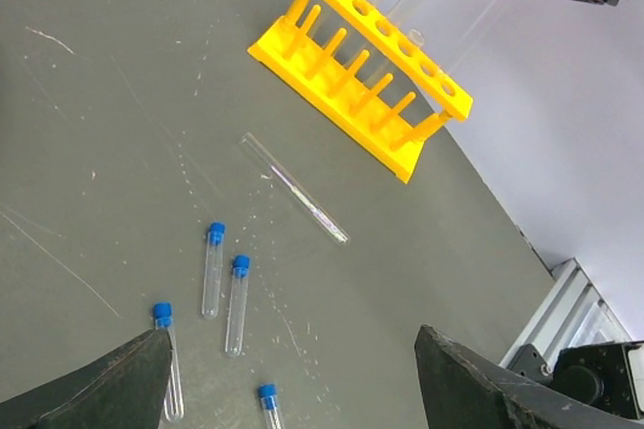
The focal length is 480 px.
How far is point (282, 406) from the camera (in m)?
0.39
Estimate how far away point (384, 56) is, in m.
0.64
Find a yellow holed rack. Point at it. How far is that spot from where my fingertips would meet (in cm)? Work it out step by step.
Where the fingertips would meet: pixel (291, 340), depth ≈ 14.9 cm
Yellow holed rack: pixel (310, 68), depth ≈ 53.7 cm
Forward = object depth - fingertip depth = 53.7 - 14.9 = 38.8 cm
Right of the fingertips ≈ 2.4 cm
Down from the fingertips ≈ -25.8 cm
Distance = √(forward² + right² + down²) = √(38.8² + 2.4² + (-25.8)²) = 46.7 cm
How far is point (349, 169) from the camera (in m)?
0.53
